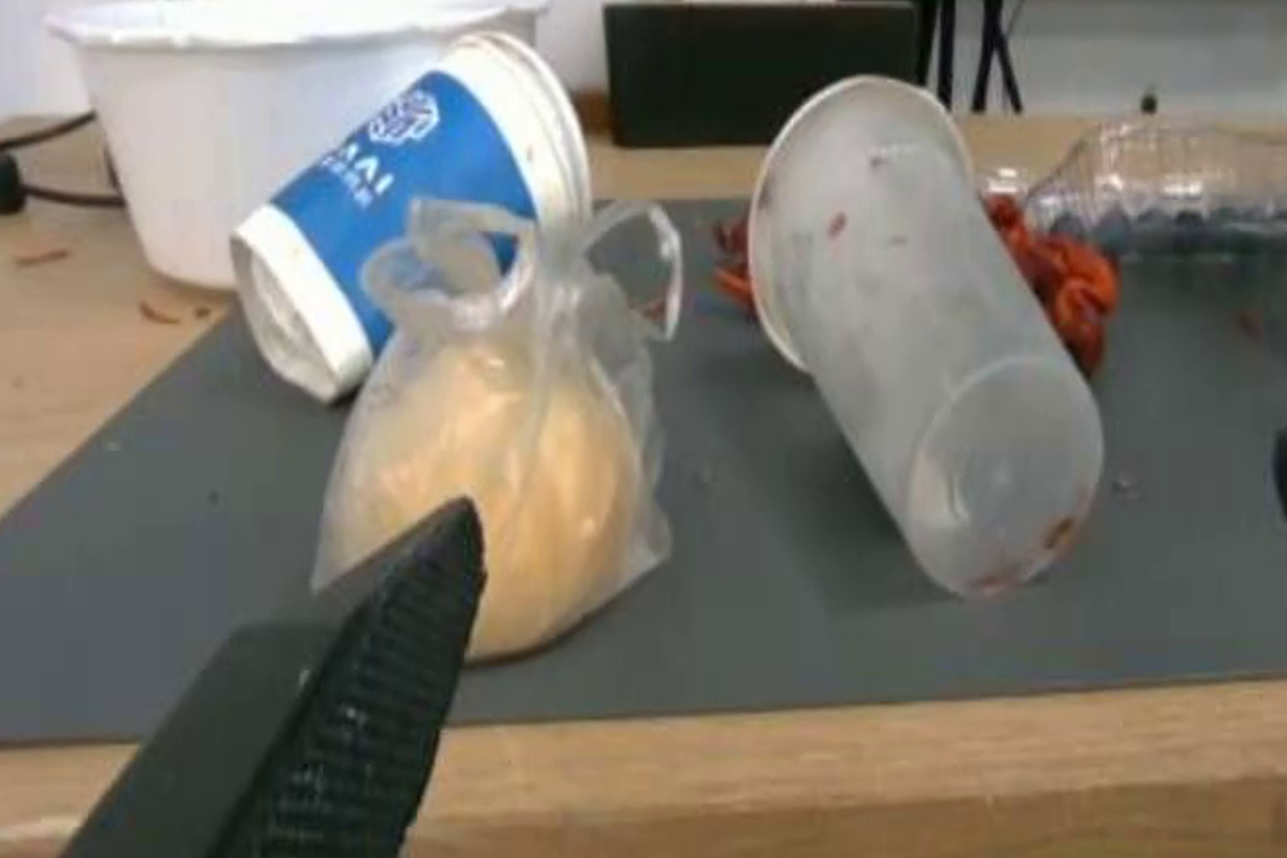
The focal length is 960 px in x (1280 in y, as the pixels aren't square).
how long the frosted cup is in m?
around 0.149 m
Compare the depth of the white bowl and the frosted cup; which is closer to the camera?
Looks like the frosted cup.
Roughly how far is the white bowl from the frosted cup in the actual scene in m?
My estimate is 0.311 m.
